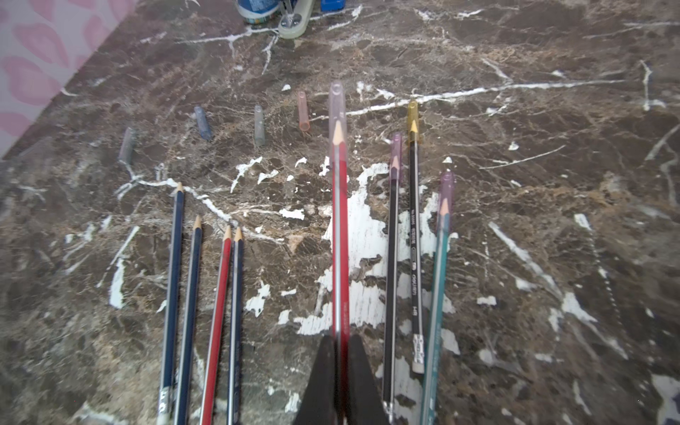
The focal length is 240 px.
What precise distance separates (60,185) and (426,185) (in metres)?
0.39

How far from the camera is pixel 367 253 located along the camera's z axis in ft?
0.59

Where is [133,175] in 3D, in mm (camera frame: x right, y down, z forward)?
(-219, -39, 256)

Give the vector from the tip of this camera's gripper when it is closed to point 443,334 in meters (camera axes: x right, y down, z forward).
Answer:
(0.067, 0.021, 0.055)

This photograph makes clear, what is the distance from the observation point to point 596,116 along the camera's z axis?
192 mm

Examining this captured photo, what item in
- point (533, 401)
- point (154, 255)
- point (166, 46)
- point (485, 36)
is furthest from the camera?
point (166, 46)

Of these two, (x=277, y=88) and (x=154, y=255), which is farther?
(x=277, y=88)

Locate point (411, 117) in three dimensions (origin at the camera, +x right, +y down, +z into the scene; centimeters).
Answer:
(6.8, -8.2, 21.7)

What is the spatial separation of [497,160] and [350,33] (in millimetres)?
225

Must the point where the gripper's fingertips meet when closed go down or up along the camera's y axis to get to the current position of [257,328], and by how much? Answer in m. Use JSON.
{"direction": "down", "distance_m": 0.026}

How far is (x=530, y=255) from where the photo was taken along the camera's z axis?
6.30 inches

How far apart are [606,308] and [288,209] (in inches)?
8.65

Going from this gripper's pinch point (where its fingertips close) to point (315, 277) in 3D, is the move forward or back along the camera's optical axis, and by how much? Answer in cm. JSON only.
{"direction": "forward", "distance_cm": 8.3}

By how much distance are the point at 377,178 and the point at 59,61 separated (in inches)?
23.33

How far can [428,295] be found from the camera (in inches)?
6.35

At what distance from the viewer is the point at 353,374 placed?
0.07 m

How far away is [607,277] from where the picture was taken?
14.8 cm

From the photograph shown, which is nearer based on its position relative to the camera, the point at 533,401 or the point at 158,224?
the point at 533,401

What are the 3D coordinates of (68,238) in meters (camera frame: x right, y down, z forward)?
(-0.267, 0.023, 0.235)

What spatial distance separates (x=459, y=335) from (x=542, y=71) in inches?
9.26

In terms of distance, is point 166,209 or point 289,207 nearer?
point 289,207

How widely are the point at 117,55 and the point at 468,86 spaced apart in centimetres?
50.1

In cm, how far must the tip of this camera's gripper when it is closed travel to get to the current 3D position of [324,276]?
8.3

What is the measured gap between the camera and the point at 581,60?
217mm

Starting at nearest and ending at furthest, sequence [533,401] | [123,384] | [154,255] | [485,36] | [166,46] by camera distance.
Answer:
[533,401]
[123,384]
[154,255]
[485,36]
[166,46]

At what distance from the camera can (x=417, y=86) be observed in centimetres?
23.9

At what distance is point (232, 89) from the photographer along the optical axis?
11.28 inches
